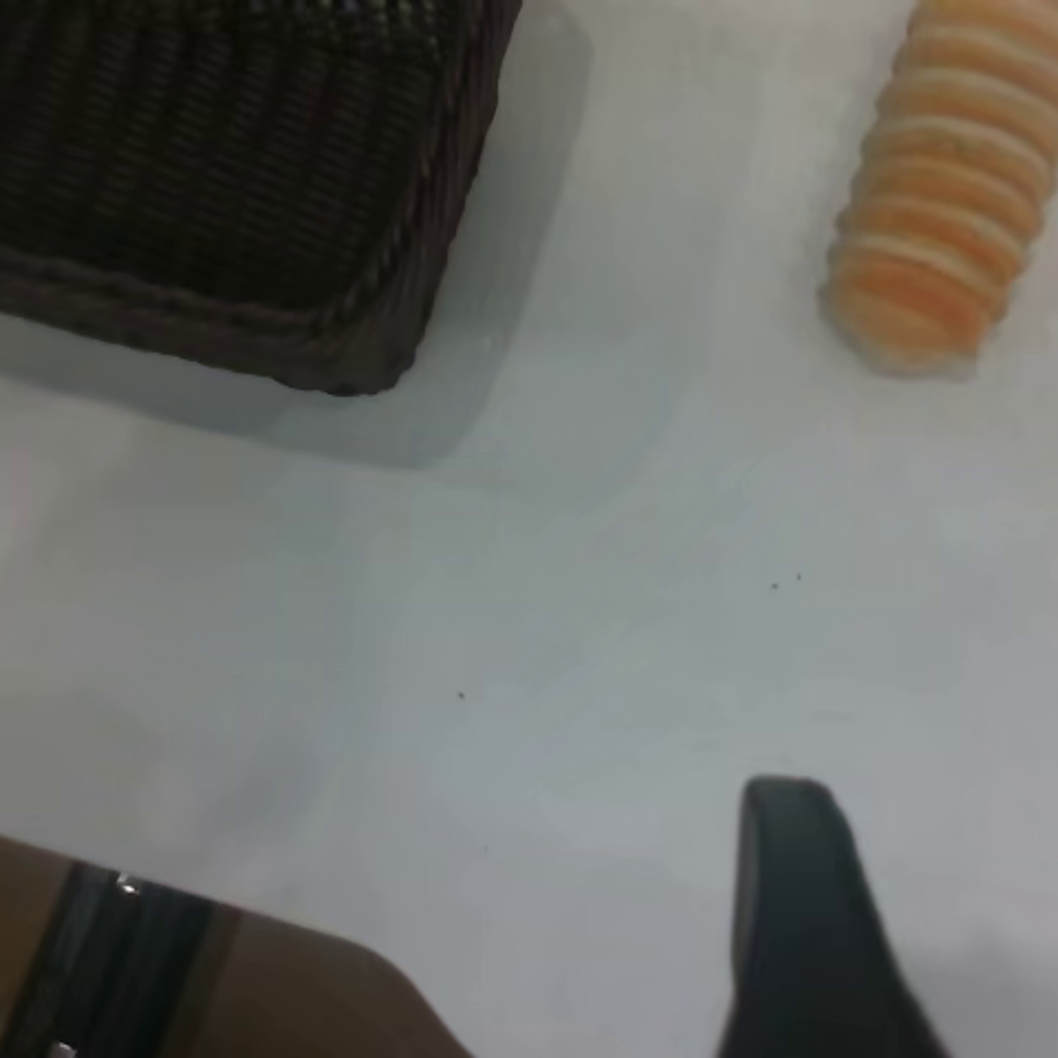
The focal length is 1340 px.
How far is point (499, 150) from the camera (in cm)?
52.0
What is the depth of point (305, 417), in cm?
50.3
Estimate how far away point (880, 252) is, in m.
0.440
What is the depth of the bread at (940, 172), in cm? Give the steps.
Physical size ≈ 6.4 cm
Opposite edges: (863, 147), (1047, 208)
Size in the image = √((1047 - 863)² + (208 - 147)²) = 194 px
Distance = focal length · physical size / size in the image = 1340 · 6.4 / 194 = 44.2 cm
